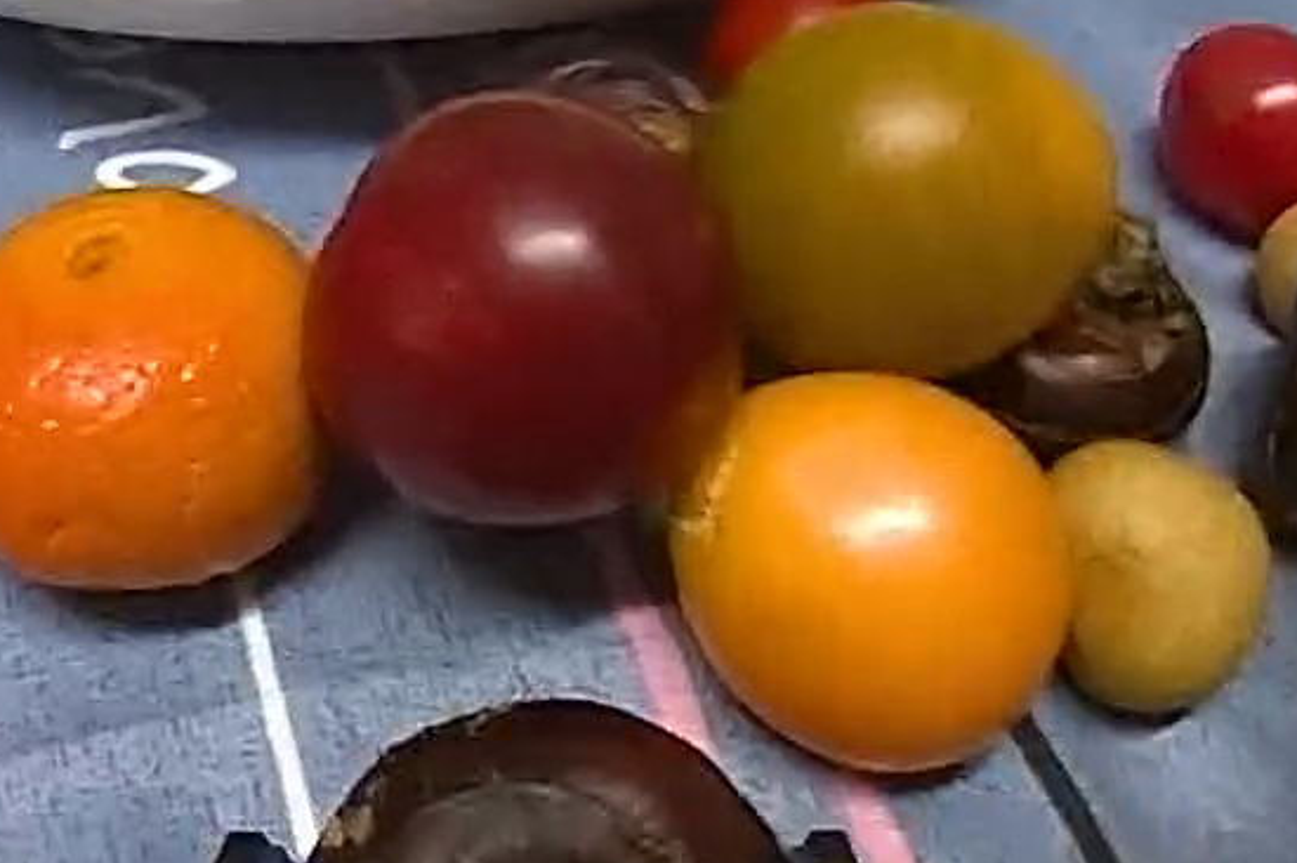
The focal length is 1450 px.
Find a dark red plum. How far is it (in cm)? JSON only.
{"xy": [524, 305], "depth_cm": 11.4}
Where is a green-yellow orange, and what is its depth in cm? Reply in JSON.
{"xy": [906, 189], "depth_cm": 12.4}
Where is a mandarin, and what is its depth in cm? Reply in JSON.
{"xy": [114, 387], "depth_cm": 12.5}
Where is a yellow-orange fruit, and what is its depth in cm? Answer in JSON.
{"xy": [868, 574], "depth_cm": 11.9}
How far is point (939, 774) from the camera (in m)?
0.136
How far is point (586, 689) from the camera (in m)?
0.142
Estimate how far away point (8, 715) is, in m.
0.136
